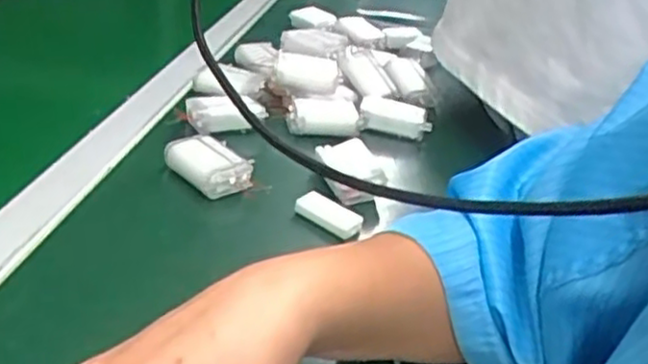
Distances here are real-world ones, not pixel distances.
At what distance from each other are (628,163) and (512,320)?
0.291ft

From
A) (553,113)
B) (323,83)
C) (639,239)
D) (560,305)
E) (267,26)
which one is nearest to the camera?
(639,239)

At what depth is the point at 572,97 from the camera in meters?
0.54

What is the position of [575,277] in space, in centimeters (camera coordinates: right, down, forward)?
(10.5, 4.0, 30.3)

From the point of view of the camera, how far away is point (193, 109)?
1.971 feet

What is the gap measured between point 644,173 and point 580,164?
0.125 feet

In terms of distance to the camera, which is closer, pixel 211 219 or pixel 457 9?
pixel 211 219

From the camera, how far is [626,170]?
0.29 metres

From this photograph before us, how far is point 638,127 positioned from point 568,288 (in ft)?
0.24

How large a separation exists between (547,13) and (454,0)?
15.6 centimetres

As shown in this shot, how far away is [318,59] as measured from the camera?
70.6 centimetres

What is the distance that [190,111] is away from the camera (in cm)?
60.3

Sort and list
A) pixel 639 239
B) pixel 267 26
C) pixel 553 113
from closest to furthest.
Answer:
pixel 639 239, pixel 553 113, pixel 267 26

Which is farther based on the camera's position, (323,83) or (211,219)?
(323,83)

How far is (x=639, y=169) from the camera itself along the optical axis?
0.29 metres

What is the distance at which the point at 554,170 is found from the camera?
0.34 meters

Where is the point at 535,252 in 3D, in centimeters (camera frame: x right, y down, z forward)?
(9.6, 3.2, 32.8)

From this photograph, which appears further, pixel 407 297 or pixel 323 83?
pixel 323 83

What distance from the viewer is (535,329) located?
329 mm

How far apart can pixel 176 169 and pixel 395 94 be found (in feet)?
0.87

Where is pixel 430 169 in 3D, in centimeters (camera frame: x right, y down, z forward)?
(9.5, -1.1, 64.4)

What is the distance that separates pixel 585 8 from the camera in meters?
0.54

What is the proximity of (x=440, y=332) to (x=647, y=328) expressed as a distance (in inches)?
3.96
